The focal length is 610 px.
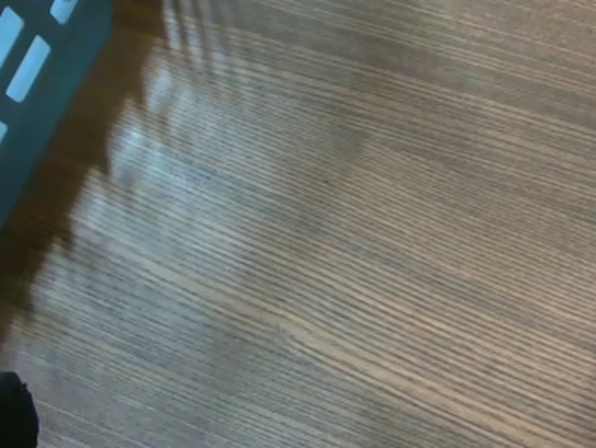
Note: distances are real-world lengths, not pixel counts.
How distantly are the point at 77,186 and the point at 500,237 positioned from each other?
0.636ft

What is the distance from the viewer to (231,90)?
0.940 feet

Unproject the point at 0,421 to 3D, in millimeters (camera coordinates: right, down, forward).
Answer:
(-41, 27, 89)

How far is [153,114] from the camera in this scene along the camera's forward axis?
0.952 ft

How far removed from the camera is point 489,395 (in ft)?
0.80

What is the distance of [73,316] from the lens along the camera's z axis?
27.7 cm

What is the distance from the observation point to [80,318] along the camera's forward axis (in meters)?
0.28

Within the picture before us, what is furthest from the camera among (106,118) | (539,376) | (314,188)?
(106,118)

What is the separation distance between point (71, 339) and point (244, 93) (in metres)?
0.13

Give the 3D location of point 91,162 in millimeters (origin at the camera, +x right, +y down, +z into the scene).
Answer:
(-96, -29, 290)

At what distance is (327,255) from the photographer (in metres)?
0.27

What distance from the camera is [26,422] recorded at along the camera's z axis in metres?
0.10

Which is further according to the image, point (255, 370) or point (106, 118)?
point (106, 118)

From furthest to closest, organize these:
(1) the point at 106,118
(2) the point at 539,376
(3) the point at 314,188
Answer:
(1) the point at 106,118
(3) the point at 314,188
(2) the point at 539,376

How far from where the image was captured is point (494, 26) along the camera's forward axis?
0.895 ft

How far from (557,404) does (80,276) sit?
0.21m

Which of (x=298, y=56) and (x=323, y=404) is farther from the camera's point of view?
(x=298, y=56)

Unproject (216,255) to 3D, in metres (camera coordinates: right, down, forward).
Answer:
(-0.035, 0.014, 0.273)

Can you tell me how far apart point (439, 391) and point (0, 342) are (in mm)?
192

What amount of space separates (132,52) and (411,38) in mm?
135

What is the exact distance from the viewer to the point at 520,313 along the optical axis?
24.8 cm

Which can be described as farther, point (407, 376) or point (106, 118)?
point (106, 118)

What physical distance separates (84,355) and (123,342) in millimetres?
18
